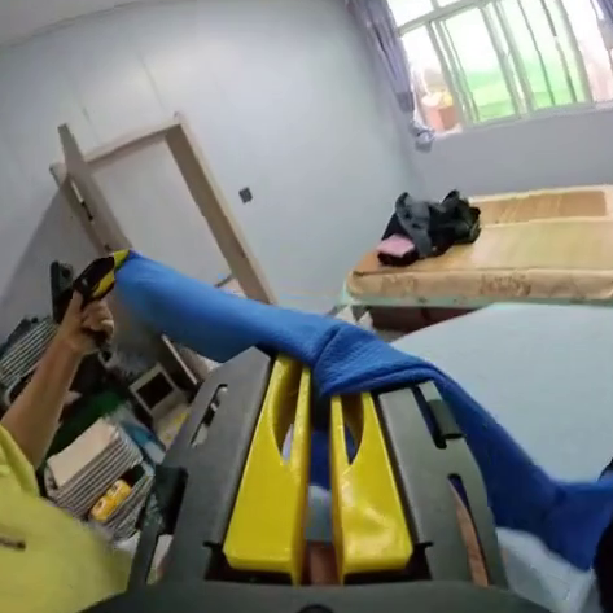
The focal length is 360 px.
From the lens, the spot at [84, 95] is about 77.7in away.
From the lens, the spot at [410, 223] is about 99.6in away.
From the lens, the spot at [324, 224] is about 125.9in away.
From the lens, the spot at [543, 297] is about 62.7in away.
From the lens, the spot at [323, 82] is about 123.7in away.
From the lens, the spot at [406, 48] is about 129.8in away.
